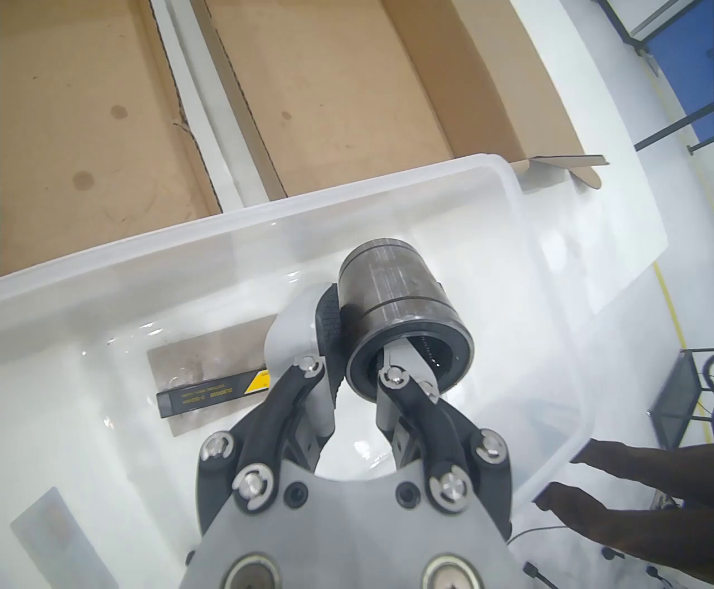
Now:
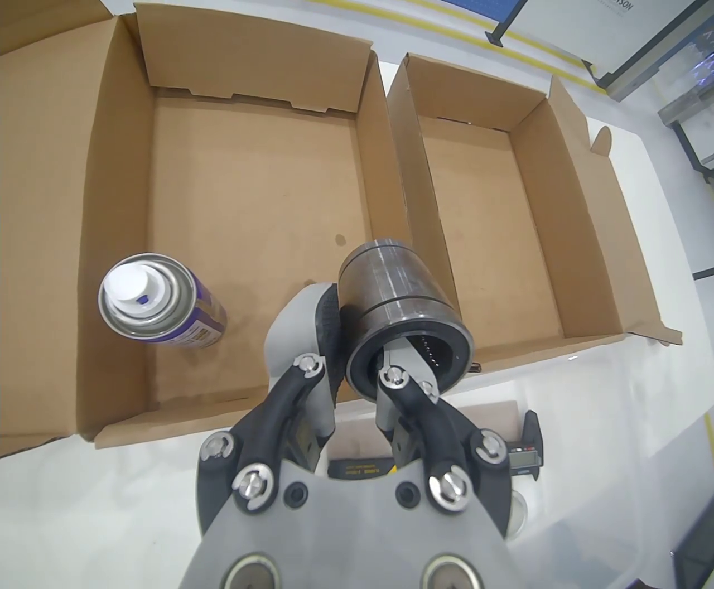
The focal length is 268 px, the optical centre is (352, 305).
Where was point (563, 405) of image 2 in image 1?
[477, 271]
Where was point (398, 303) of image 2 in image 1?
moved
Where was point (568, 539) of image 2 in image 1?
[512, 418]
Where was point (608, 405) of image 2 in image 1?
[536, 264]
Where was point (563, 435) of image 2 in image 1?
[484, 305]
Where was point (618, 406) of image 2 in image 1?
[550, 264]
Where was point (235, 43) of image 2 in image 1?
out of view
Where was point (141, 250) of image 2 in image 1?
out of view
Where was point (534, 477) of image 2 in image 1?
hidden
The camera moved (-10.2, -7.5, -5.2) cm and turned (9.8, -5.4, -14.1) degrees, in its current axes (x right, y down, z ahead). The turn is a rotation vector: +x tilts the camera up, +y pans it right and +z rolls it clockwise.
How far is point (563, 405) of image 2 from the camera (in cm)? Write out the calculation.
Same point in image 1: (477, 271)
Lens distortion: too large to triangulate
Depth by eye ≈ 31.3 cm
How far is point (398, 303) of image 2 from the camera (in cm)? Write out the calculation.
Same point in image 1: it moved, so can't triangulate
Depth by eye ≈ 11.0 cm
